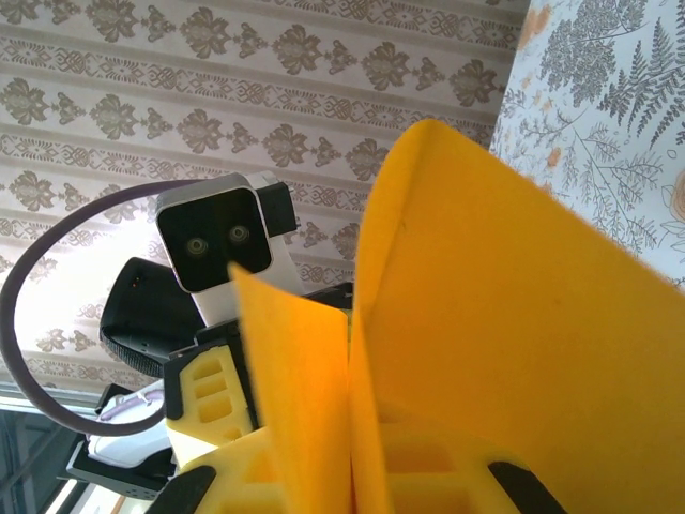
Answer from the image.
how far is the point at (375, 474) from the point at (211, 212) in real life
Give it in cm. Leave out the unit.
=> 13.9
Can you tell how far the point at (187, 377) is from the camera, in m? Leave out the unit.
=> 0.153
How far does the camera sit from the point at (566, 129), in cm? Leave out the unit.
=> 38.9
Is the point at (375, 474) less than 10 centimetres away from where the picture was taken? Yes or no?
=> Yes
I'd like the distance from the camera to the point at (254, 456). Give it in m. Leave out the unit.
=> 0.065
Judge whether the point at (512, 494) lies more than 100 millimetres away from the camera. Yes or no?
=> No
